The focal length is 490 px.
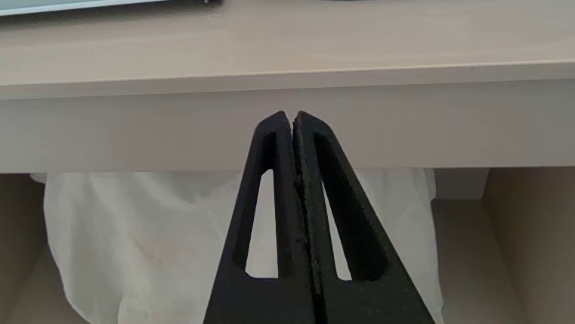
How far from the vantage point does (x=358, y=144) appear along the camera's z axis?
16.02 inches

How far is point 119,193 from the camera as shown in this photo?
0.600m

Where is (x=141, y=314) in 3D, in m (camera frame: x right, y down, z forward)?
(-0.213, 0.220, 0.699)

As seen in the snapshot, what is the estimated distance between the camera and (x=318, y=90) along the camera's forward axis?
37.1 centimetres

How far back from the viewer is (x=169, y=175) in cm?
58.0

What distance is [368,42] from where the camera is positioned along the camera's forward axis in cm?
38.7

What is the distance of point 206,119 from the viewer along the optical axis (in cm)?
39.2

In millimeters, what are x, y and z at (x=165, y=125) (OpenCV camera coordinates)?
(-102, -31, 400)

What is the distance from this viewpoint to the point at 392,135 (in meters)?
0.401

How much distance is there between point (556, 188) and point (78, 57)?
0.599 metres

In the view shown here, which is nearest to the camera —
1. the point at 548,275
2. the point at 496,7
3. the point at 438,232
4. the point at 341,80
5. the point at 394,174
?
the point at 341,80

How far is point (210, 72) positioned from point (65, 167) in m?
0.183

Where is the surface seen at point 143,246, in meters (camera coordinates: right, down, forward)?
(-0.193, 0.112, 0.645)

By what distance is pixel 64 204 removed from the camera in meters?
0.610

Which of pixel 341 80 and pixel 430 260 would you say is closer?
pixel 341 80

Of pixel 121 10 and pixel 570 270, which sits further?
pixel 570 270

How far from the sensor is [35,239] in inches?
33.41

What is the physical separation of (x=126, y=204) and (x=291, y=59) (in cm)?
34.1

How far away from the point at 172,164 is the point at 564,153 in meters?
0.331

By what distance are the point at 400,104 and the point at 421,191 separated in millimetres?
275

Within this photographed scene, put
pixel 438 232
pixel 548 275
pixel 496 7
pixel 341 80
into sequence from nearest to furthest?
pixel 341 80, pixel 496 7, pixel 548 275, pixel 438 232

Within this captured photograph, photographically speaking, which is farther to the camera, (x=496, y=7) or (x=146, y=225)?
(x=146, y=225)

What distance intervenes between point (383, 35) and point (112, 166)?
26.3 centimetres
